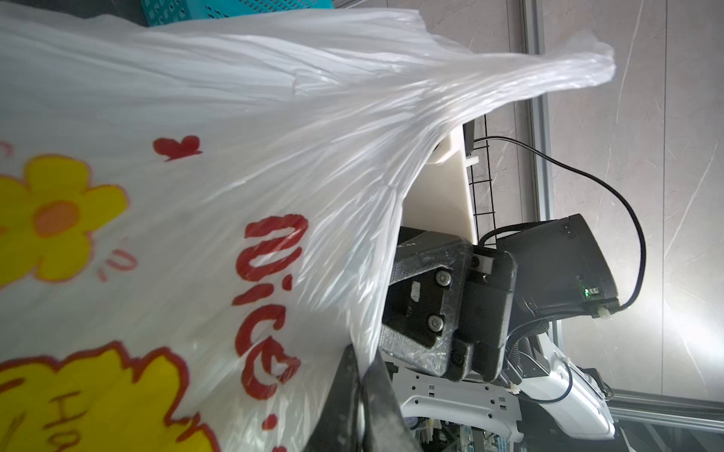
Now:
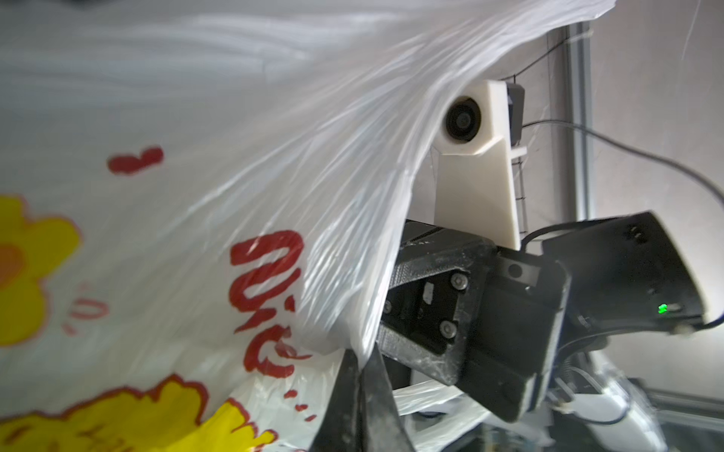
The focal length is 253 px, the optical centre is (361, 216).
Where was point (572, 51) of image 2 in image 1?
hidden
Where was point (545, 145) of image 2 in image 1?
[511, 165]
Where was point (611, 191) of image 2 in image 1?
[568, 208]
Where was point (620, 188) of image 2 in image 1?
[575, 206]
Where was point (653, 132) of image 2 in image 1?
[600, 157]
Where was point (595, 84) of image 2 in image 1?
[552, 114]
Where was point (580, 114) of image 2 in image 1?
[540, 140]
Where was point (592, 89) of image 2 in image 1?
[550, 118]
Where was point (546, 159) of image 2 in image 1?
[513, 178]
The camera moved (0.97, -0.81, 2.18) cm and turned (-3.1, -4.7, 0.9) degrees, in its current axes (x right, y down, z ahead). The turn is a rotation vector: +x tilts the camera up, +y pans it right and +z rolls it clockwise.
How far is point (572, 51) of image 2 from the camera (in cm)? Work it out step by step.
Same point in image 1: hidden, so can't triangulate
Estimated depth ≈ 47.7 cm
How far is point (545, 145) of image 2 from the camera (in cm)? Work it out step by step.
Same point in image 1: (511, 165)
Lens distortion: small
Without the rotation = (511, 165) rotated by (3.1, 4.7, -0.9) degrees = (542, 145)
Disparity in x = 542 − 545 = -3 px, too small to triangulate
Estimated depth ≈ 55.6 cm
